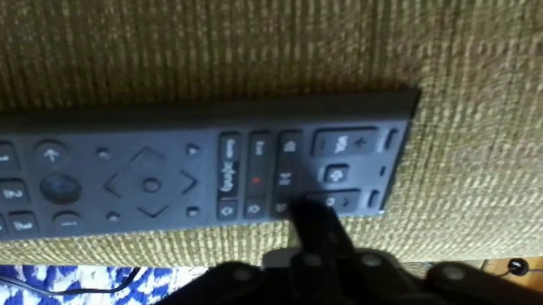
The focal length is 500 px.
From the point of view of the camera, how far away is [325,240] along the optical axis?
0.469 ft

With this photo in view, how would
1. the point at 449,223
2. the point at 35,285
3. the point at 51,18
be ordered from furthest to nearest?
the point at 35,285
the point at 449,223
the point at 51,18

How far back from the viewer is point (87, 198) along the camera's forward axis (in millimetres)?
148

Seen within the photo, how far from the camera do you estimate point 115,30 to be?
0.478 feet

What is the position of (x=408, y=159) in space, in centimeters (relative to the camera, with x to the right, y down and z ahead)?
(4.9, 0.3, 18.5)

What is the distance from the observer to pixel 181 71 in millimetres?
154

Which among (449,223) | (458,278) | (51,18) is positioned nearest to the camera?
(458,278)

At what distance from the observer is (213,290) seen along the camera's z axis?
111mm

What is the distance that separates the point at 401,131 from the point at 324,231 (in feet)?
0.126

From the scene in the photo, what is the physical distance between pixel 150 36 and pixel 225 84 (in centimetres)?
2.7

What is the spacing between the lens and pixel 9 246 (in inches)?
7.72

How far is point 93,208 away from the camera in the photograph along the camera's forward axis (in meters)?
0.151

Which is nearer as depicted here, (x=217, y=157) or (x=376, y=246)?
(x=217, y=157)

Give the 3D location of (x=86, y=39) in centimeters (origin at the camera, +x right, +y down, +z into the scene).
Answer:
(-5.5, -3.4, 14.6)

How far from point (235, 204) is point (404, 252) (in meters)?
0.103

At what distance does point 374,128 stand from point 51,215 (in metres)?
0.102

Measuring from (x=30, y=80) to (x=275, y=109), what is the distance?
76 millimetres

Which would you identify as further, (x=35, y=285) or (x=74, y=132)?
(x=35, y=285)

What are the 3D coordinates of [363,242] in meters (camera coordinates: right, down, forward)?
(0.039, 0.038, 0.215)

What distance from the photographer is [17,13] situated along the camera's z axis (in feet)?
0.459

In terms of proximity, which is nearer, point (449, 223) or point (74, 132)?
point (74, 132)

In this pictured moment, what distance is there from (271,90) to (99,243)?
9.9 cm

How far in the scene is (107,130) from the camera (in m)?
0.136
